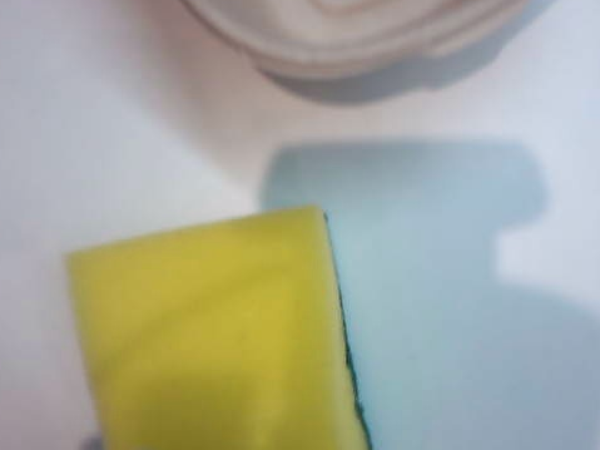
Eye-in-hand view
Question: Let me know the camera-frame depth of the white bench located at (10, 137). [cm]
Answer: 18.7 centimeters

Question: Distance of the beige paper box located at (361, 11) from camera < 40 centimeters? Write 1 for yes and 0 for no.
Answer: 1

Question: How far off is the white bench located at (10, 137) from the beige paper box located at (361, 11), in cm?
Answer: 11.6 centimeters

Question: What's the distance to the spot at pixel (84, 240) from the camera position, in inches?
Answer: 7.2 inches

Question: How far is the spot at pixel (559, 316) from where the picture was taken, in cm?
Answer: 16.1 centimeters

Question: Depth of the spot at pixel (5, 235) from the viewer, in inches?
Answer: 7.3 inches

